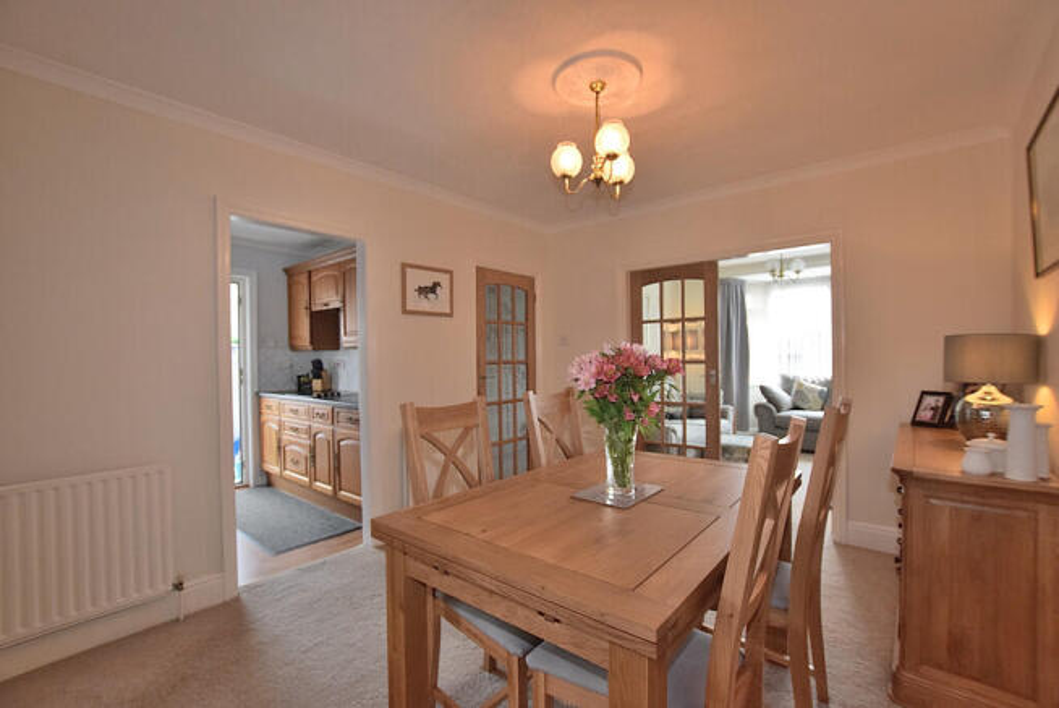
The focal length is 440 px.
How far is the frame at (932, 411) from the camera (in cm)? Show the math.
Endpoints: (911, 416), (953, 415)
Actual size: about 22.6 cm
Size in the image = sqrt((953 - 911)^2 + (416 - 415)^2) = 42 px
Depth = focal length * actual size / size in the image = 440 * 22.6 / 42 = 236.8 cm
